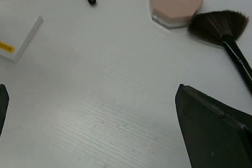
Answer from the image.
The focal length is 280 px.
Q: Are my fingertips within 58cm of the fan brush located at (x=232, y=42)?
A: yes
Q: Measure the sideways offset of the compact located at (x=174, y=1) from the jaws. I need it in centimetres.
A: right by 10.6cm
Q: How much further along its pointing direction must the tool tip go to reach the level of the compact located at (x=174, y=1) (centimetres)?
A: 20.0cm
